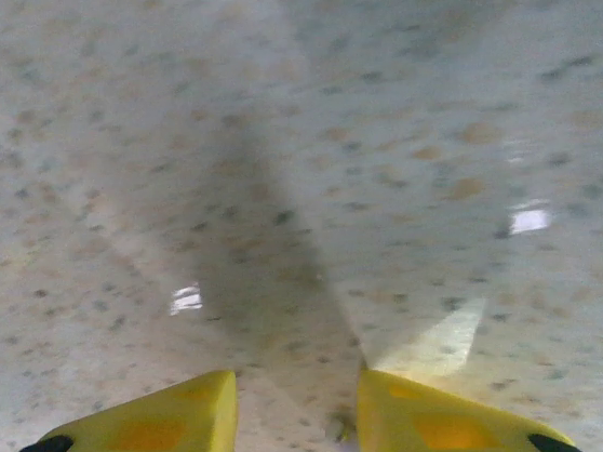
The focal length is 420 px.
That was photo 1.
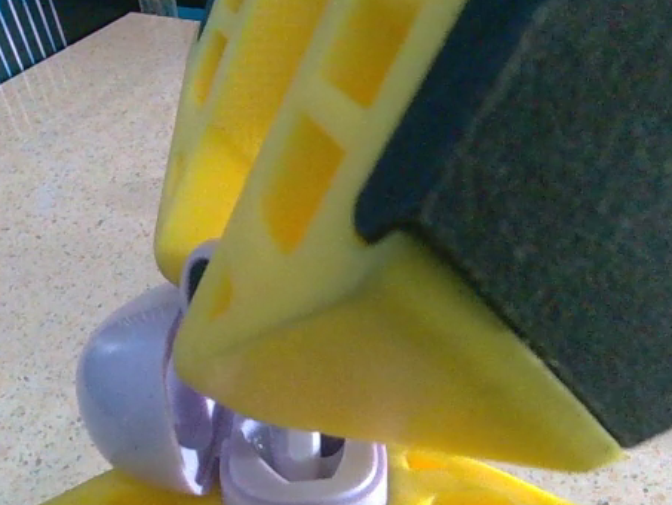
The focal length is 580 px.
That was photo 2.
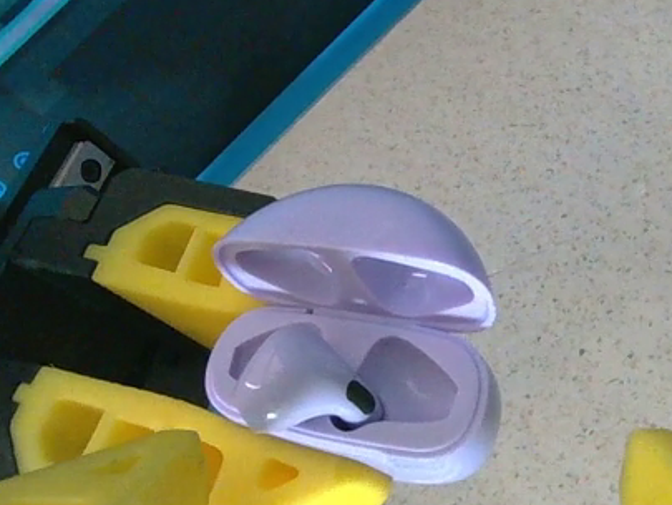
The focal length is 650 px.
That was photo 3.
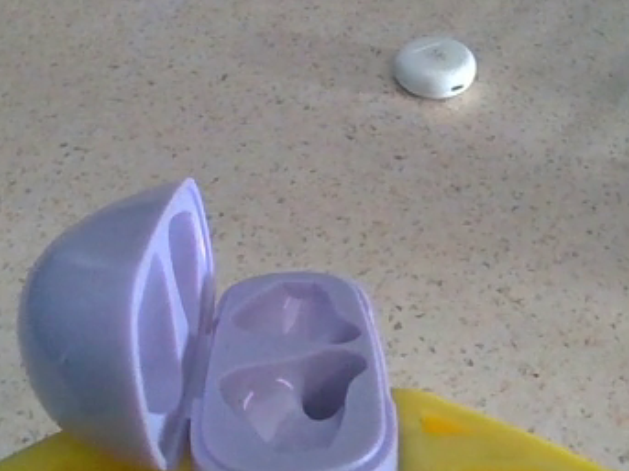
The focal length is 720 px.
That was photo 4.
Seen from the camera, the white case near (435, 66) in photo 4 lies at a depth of 42 cm.
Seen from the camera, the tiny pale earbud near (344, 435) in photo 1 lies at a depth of 10 cm.
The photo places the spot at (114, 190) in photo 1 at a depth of 8 cm.
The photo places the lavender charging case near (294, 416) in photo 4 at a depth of 8 cm.
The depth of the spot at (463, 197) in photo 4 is 38 cm.
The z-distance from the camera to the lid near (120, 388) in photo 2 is 6 cm.
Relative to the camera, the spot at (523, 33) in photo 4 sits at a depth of 48 cm.
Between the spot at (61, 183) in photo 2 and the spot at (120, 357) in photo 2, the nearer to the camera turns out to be the spot at (120, 357) in photo 2.
